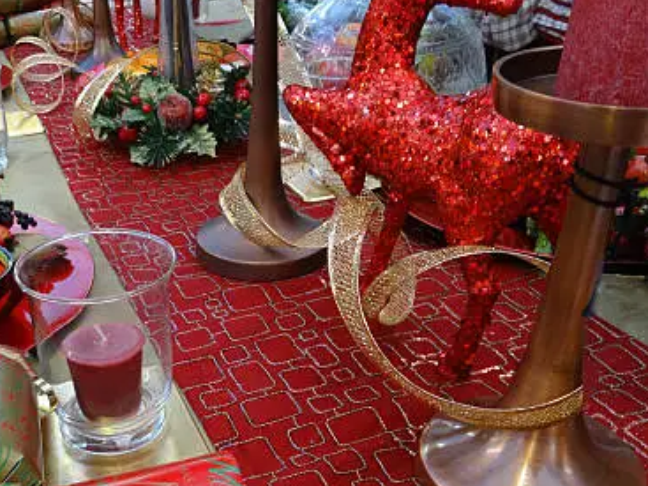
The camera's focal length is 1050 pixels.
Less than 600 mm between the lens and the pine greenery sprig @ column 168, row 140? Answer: No.
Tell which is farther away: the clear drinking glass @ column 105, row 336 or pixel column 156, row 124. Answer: Pixel column 156, row 124.
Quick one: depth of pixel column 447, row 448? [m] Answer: 0.563 m.
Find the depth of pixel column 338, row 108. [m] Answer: 0.624 m.
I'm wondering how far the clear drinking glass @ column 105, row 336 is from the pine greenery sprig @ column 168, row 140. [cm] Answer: 44.2 cm.
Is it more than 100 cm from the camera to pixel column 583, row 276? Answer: No.
